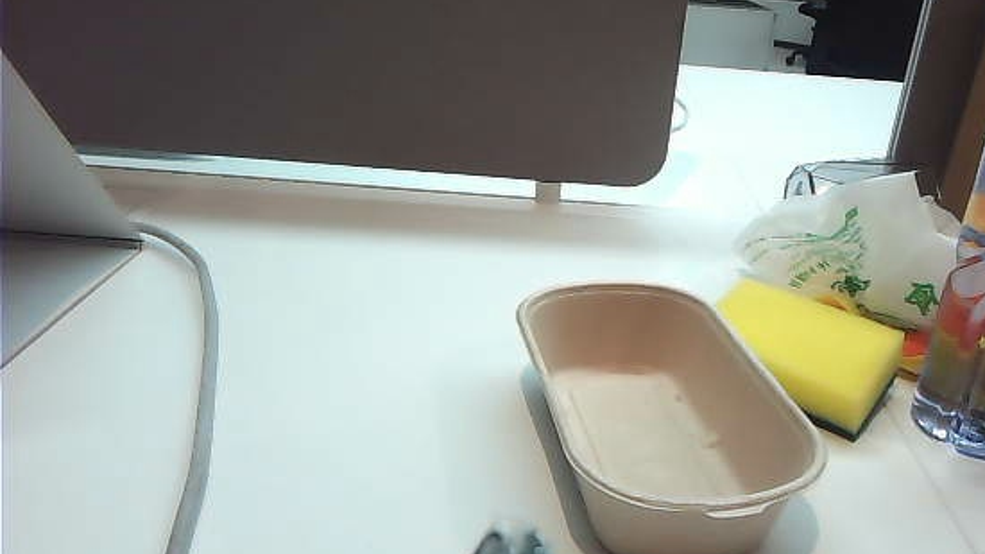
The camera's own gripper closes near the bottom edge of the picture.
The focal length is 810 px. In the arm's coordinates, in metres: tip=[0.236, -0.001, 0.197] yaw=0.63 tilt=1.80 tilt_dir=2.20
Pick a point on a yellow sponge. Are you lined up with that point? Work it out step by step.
Yellow sponge: at (817, 357)
Spot straight below the gripper: below the picture
Error right in the picture ≈ 0.135 m
Error up in the picture ≈ 0.323 m
Picture right, in the arm's axes = (cos(yaw), sin(yaw)) = (cos(0.63), sin(0.63)) = (0.808, 0.589)
Picture up, in the arm's axes = (-sin(yaw), cos(yaw)) = (-0.589, 0.808)
Move = error right · picture right + error up · picture up = 0.135 · (0.808, 0.589) + 0.323 · (-0.589, 0.808) = (-0.081, 0.340) m
New position = tip + move = (0.236, -0.001) + (-0.081, 0.340) = (0.155, 0.339) m
Length of the move = √((-0.081)² + 0.340²) = 0.350 m
Lined up (within 0.02 m)? 0.350 ≥ 0.02, so no
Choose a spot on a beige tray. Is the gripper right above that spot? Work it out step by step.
Beige tray: at (674, 422)
Spot straight below the gripper: below the picture
Error right in the picture ≈ 0.057 m
Error up in the picture ≈ 0.297 m
Picture right, in the arm's axes = (cos(yaw), sin(yaw)) = (cos(0.63), sin(0.63)) = (0.808, 0.589)
Picture up, in the arm's axes = (-sin(yaw), cos(yaw)) = (-0.589, 0.808)
Move = error right · picture right + error up · picture up = 0.057 · (0.808, 0.589) + 0.297 · (-0.589, 0.808) = (-0.129, 0.274) m
New position = tip + move = (0.236, -0.001) + (-0.129, 0.274) = (0.107, 0.273) m
Length of the move = √((-0.129)² + 0.274²) = 0.303 m
Lined up (within 0.02 m)? 0.303 ≥ 0.02, so no
